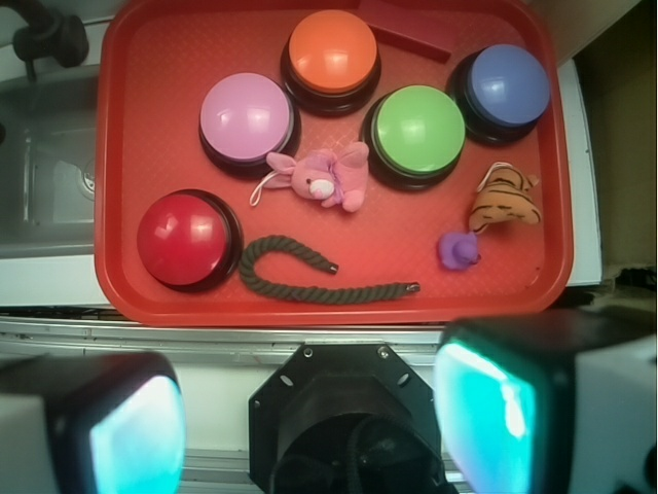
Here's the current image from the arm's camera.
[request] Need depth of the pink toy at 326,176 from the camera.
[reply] 262 millimetres
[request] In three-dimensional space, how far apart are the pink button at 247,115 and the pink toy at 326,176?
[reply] 76 millimetres
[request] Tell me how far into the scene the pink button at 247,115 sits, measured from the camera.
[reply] 257 millimetres
